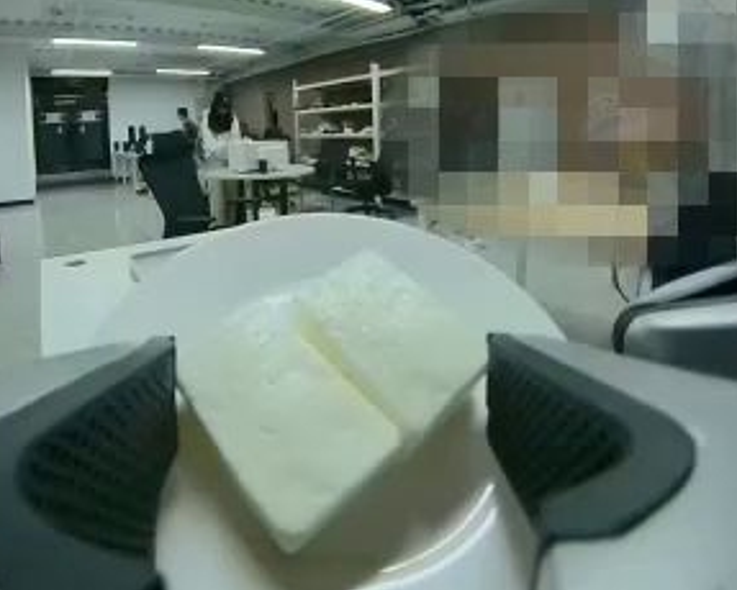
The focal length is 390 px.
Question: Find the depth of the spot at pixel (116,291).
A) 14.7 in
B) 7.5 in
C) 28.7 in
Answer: C)

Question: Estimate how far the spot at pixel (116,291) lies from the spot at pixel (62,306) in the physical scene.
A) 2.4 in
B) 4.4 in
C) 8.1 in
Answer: B)

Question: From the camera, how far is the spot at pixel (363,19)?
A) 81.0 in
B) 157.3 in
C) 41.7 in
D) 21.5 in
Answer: B)

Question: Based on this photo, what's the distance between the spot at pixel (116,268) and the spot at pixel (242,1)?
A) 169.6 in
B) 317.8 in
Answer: A)

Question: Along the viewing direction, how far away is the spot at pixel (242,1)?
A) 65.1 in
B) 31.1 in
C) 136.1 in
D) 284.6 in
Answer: C)

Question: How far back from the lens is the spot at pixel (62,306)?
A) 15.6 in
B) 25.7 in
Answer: B)

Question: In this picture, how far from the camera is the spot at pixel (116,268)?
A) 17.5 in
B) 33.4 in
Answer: B)

